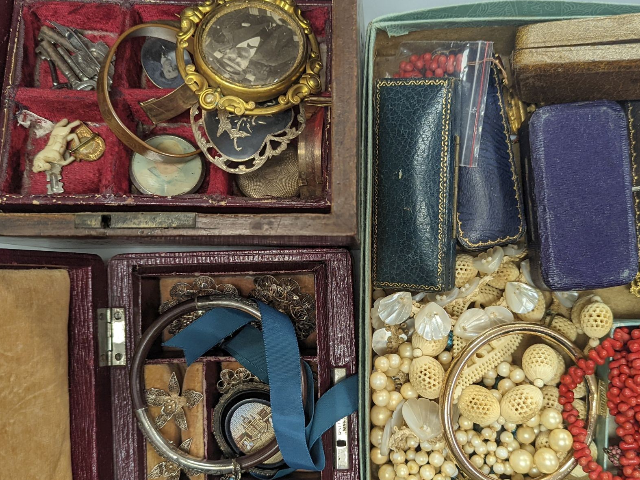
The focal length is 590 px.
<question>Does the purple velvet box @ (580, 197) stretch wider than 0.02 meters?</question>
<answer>Yes.</answer>
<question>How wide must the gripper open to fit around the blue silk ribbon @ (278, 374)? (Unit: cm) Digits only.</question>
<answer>1.8</answer>
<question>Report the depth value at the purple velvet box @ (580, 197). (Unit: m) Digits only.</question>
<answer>0.250</answer>
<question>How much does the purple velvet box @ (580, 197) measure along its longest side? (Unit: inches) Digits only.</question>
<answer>3.1</answer>
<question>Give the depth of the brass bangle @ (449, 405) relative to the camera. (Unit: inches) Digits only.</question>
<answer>9.8</answer>
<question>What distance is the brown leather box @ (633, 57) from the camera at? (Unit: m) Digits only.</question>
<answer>0.236</answer>
